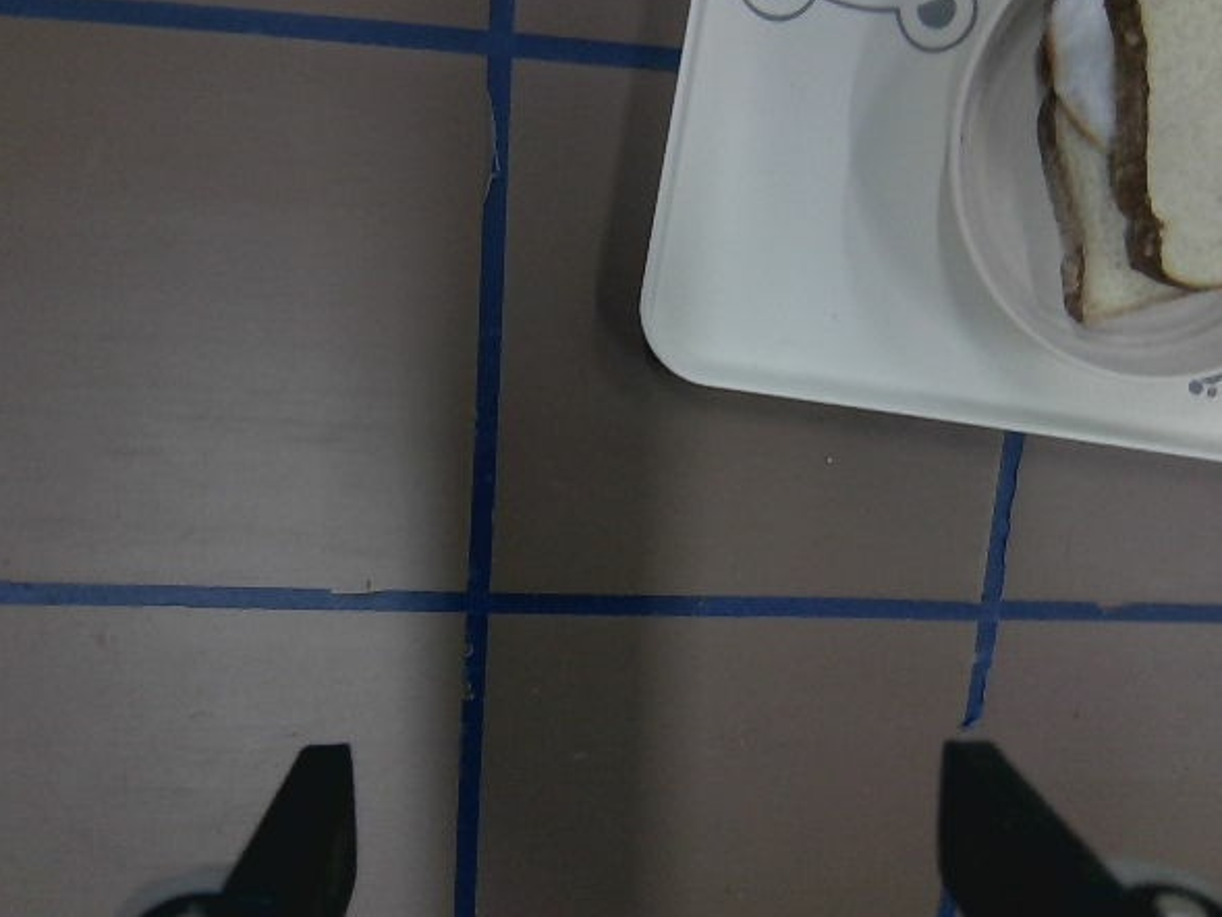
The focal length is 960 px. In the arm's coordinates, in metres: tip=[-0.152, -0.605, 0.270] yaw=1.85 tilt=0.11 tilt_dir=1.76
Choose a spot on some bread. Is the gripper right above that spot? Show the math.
Bread: pixel (1164, 9)
Going straight down, the gripper lands at: (533, 481)
Offset right in the picture ≈ 0.234 m
Offset up in the picture ≈ 0.181 m
Picture right, in the arm's axes = (cos(yaw), sin(yaw)) = (cos(1.85), sin(1.85)) = (-0.276, 0.961)
Picture up, in the arm's axes = (-sin(yaw), cos(yaw)) = (-0.961, -0.276)
Move = offset right × picture right + offset up × picture up = 0.234 × (-0.276, 0.961) + 0.181 × (-0.961, -0.276) = (-0.239, 0.175) m
Goal = tip + move = (-0.152, -0.605) + (-0.239, 0.175) = (-0.391, -0.430) m
Length of the move = √((-0.239)² + 0.175²) = 0.296 m
Lined up (within 0.02 m)? 0.296 ≥ 0.02, so no
